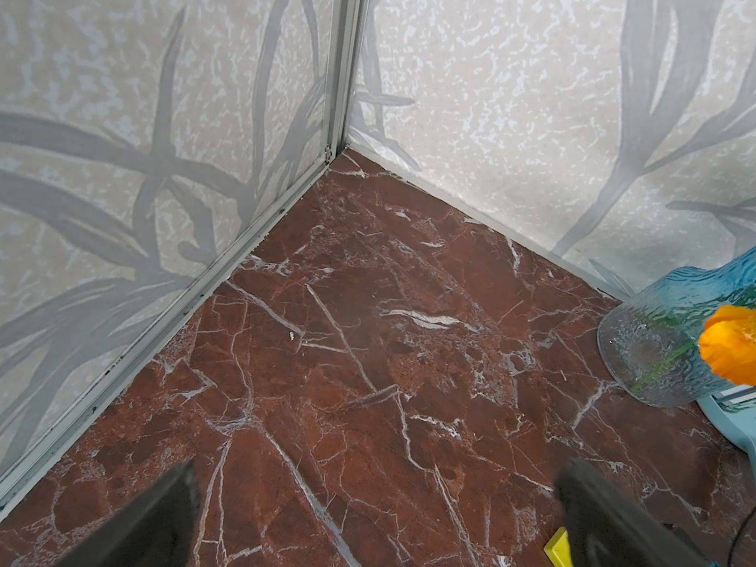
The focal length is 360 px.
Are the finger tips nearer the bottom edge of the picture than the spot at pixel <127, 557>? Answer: No.
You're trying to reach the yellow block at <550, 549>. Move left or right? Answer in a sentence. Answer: To bring the tool in line with the yellow block at <550, 549>, nudge it right.
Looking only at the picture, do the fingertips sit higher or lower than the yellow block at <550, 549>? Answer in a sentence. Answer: In the picture, the fingertips appear higher than the yellow block at <550, 549>.
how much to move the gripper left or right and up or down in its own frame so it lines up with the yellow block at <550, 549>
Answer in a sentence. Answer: To line the gripper up with the yellow block at <550, 549> in its own frame, it should move 160mm to the right and 274mm down.
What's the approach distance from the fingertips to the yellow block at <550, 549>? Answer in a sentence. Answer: Counting only the direction the gripper points, the yellow block at <550, 549> is ahead of the jaw tips by 128mm.
